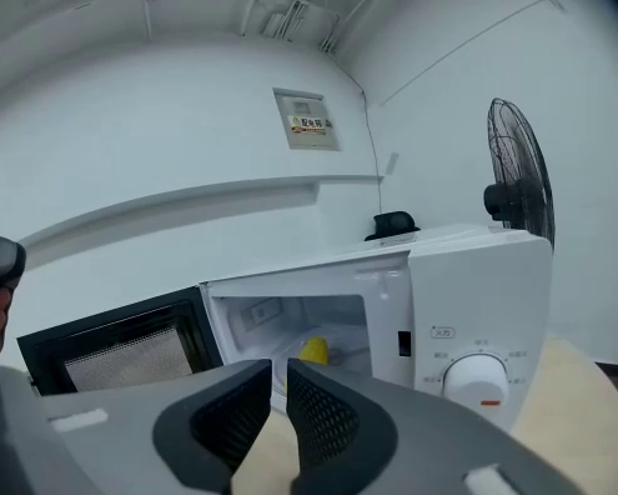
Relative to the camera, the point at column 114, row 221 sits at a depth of 74.5 centimeters.
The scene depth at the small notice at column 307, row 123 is 133.1 centimeters.
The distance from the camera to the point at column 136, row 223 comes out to 81.7 centimeters.
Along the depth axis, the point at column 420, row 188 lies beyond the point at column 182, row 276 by 46.9 centimeters.
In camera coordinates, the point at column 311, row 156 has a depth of 126.1 centimeters.
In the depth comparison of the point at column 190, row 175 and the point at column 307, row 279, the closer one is the point at column 307, row 279.
